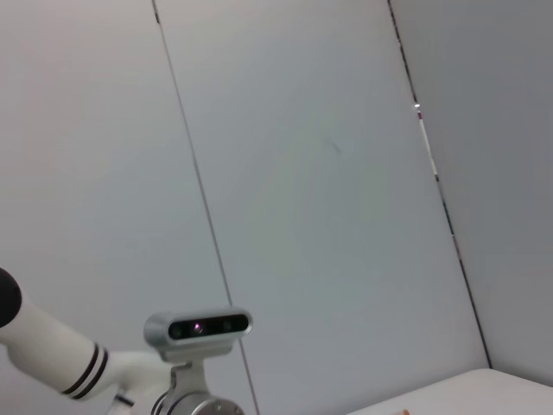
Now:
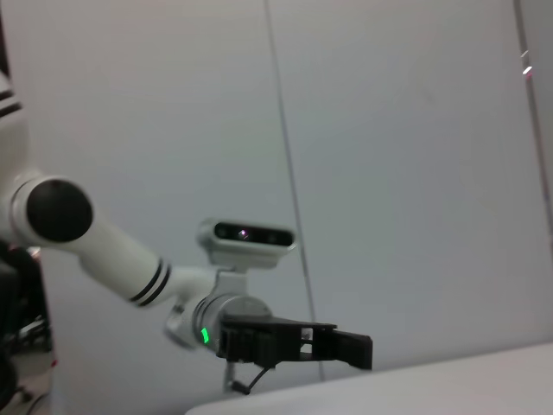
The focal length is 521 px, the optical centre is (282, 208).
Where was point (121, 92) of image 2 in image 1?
[31, 172]
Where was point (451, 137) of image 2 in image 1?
[360, 186]
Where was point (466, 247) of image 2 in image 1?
[387, 287]
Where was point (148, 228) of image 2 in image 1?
[70, 309]
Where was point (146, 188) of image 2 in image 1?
[65, 267]
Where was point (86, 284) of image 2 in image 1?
[8, 375]
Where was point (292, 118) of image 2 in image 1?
[209, 181]
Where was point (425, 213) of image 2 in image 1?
[345, 259]
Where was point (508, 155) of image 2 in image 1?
[412, 197]
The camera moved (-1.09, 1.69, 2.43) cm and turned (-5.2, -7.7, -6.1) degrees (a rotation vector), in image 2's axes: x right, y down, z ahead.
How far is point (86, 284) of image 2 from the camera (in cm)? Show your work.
In image 1: (8, 375)
Lens distortion: small
Without the rotation = (8, 375) rotated by (5.2, 7.7, 6.1) degrees = (84, 292)
Disparity in y = 292 - 284 = 8 px, too small to triangulate
Depth by eye ≈ 83.5 cm
